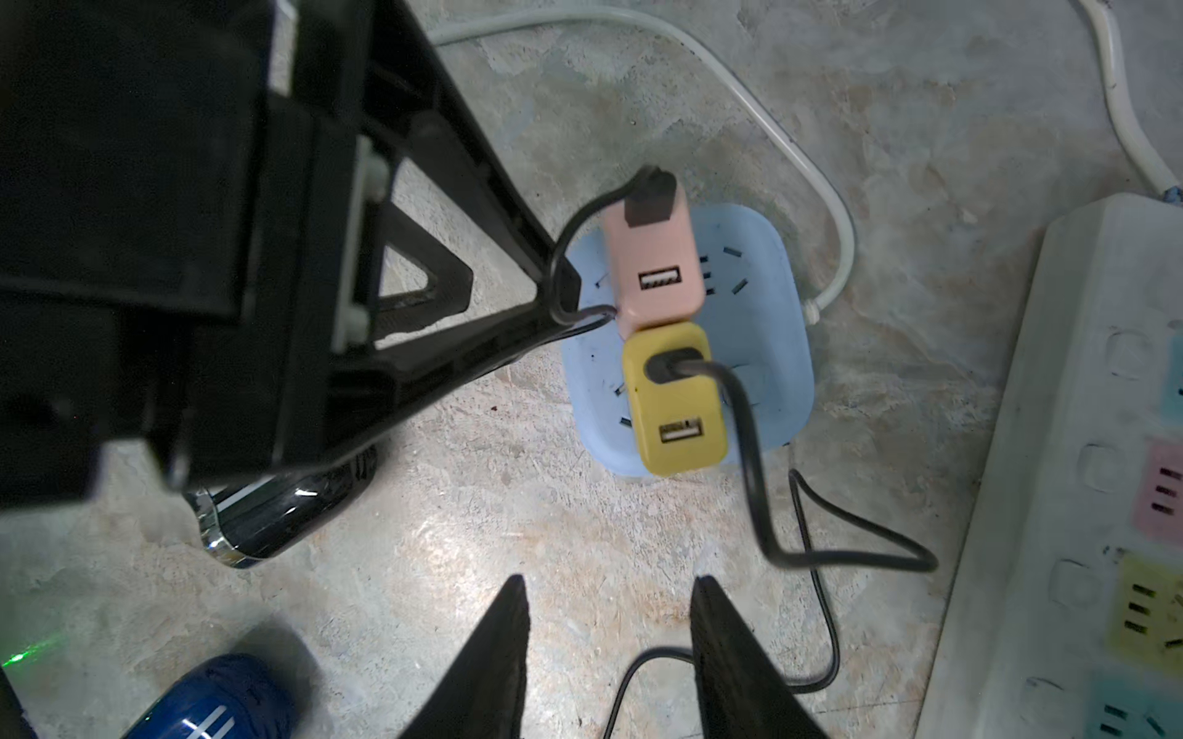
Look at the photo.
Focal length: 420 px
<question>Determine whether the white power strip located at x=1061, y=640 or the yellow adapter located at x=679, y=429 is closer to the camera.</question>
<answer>The yellow adapter.</answer>
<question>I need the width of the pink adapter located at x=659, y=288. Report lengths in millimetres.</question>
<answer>25 millimetres.</answer>
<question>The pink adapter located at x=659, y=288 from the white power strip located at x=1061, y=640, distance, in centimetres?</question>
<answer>19.4 centimetres.</answer>
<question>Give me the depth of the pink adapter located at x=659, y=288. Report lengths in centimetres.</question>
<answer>12.0 centimetres.</answer>
